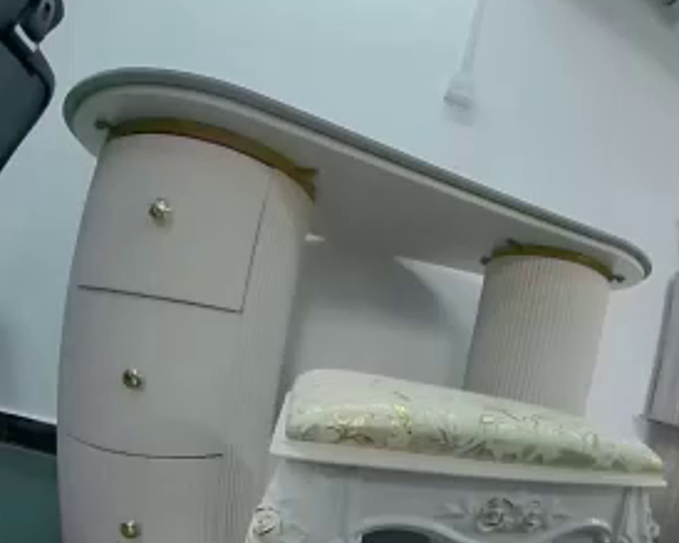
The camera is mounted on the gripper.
What is the direct line distance between pixel x=179, y=236 and pixel x=630, y=516? I need it in millimetres. Roughly is fine.
~628 millimeters
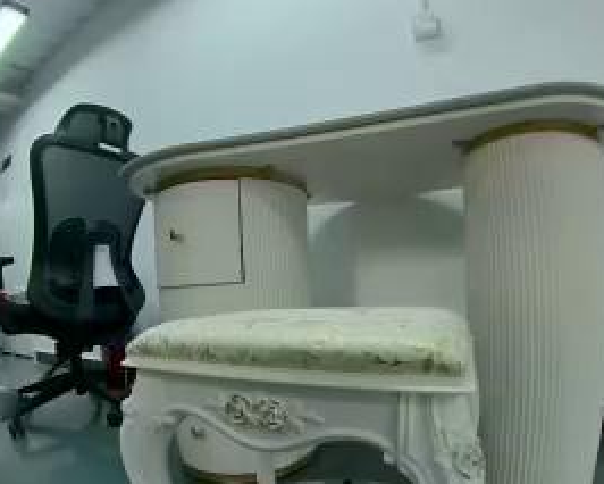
What is the direct line distance between pixel x=264, y=378 and the carved rail at x=262, y=412? I need it in millimetres. Roughly is fine.
~36 millimeters
